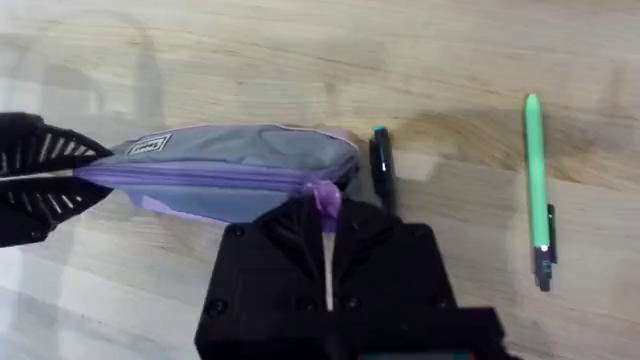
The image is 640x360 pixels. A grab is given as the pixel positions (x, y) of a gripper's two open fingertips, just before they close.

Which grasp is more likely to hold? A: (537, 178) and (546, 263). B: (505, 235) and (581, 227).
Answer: B

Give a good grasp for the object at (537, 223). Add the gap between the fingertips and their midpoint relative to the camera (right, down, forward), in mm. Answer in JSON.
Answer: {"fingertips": [[511, 196], [565, 187]], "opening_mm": 37, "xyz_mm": [161, 13, 275]}

